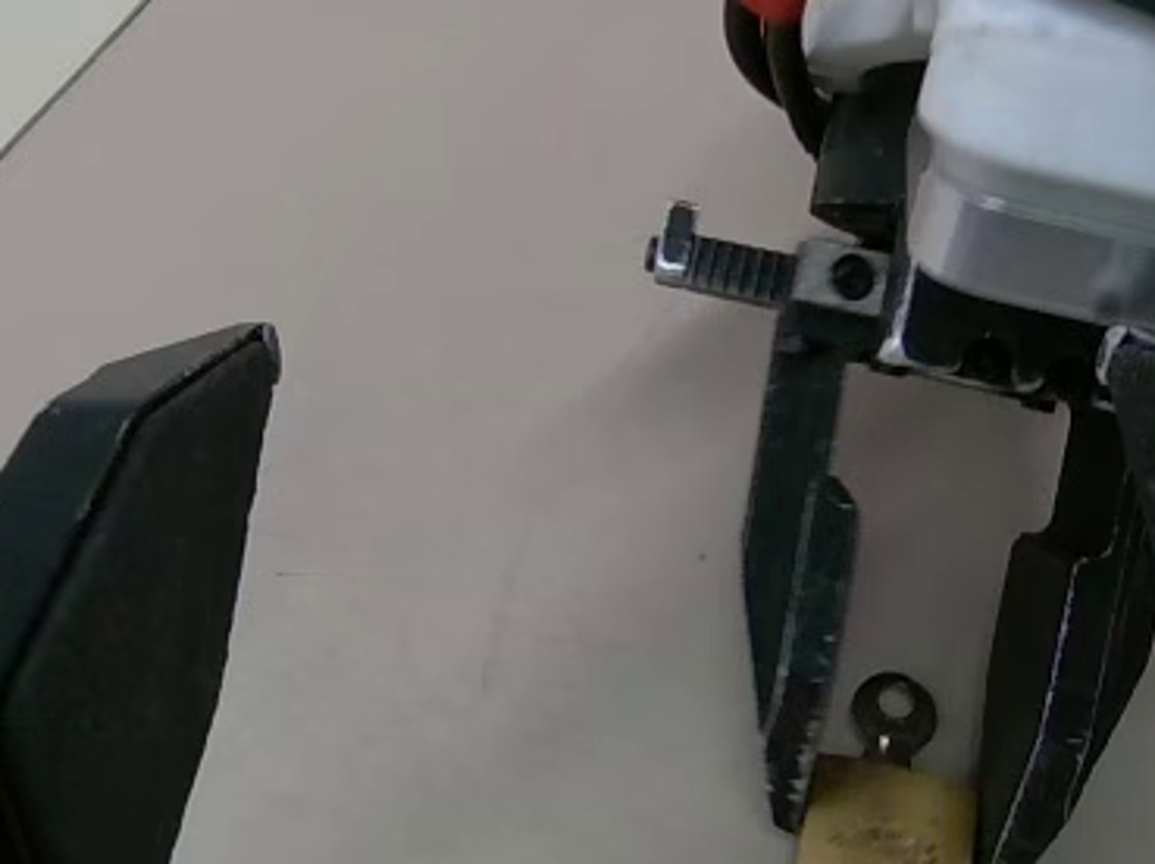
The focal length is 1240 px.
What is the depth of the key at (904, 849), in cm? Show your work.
Actual span: about 2.4 cm
Edge pixels: (798, 833), (971, 860)
Span in pixels = sqrt((971 - 798)^2 + (860 - 833)^2) = 175 px
Depth = focal length * actual span / span in pixels = 1240 * 2.4 / 175 = 17.0 cm
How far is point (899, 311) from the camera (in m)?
0.159
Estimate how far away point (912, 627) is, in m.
0.192
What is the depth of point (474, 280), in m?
0.246
